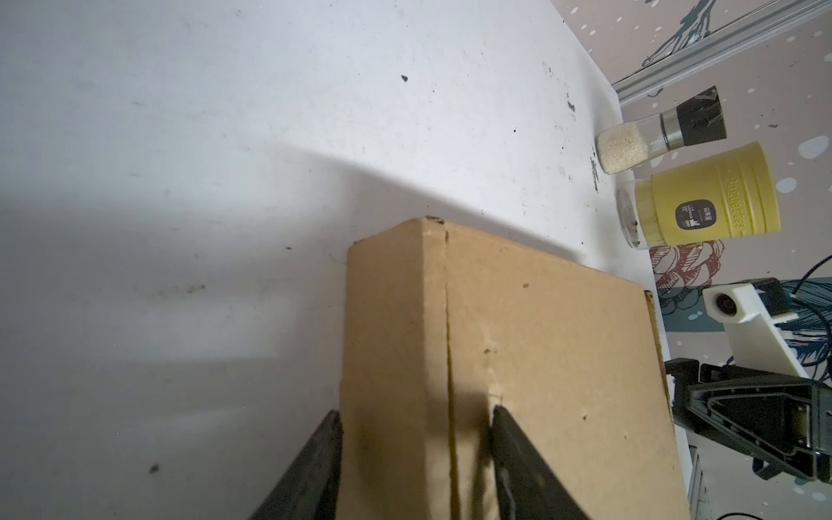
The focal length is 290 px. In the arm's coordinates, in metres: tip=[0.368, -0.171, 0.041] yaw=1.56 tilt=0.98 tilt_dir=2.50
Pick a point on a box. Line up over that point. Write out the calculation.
Box: at (481, 322)
Spot straight below the gripper: (411, 422)
Gap right in the picture ≈ 0.019 m
Gap up in the picture ≈ 0.030 m
Picture right, in the arm's axes = (cos(yaw), sin(yaw)) = (cos(1.56), sin(1.56)) = (0.011, 1.000)
Picture up, in the arm's axes = (-sin(yaw), cos(yaw)) = (-1.000, 0.011)
Move = gap right × picture right + gap up × picture up = 0.019 × (0.011, 1.000) + 0.030 × (-1.000, 0.011) = (-0.030, 0.019) m
New position = tip + move = (0.368, -0.171) + (-0.030, 0.019) = (0.338, -0.152) m
Length of the move = √((-0.030)² + 0.019²) = 0.036 m
Lined up to begin with (within 0.02 m)? 0.036 ≥ 0.02, so no
